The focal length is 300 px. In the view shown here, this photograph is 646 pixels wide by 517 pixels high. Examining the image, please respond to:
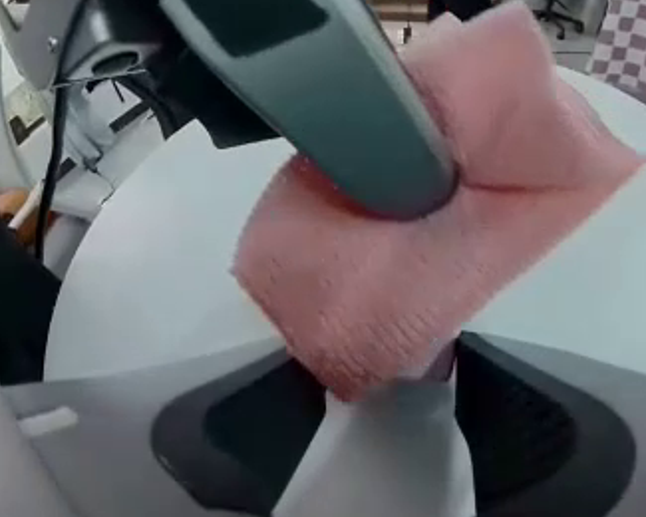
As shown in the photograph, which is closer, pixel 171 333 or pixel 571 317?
pixel 571 317

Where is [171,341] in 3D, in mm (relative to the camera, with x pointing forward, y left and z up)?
(179, 89, -50)

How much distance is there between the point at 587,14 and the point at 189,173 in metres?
3.172

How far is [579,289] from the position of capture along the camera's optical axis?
0.388 feet

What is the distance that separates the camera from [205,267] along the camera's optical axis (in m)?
0.201

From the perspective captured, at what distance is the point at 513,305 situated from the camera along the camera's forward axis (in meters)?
0.128

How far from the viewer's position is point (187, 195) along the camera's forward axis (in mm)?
248

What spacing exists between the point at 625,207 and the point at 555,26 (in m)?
2.879

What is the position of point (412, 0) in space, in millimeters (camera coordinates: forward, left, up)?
(2251, -800, 2604)

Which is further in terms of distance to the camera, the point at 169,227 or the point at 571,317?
the point at 169,227

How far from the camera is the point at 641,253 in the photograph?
0.114m

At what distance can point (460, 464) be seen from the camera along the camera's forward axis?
8.5 centimetres

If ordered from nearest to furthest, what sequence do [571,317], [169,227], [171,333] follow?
[571,317] < [171,333] < [169,227]

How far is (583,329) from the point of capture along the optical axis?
11.1 centimetres

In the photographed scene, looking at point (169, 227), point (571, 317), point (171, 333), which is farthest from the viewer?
point (169, 227)

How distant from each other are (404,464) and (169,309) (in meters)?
0.160

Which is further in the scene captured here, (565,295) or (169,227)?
(169,227)

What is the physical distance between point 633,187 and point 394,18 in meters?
3.229

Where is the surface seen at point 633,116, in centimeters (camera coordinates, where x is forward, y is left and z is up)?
(15.1, -26.4, 11.1)

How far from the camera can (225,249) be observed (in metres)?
0.205

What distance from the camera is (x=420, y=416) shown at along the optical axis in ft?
0.310

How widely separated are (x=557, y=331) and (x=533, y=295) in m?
0.021

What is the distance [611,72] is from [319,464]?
1643 mm
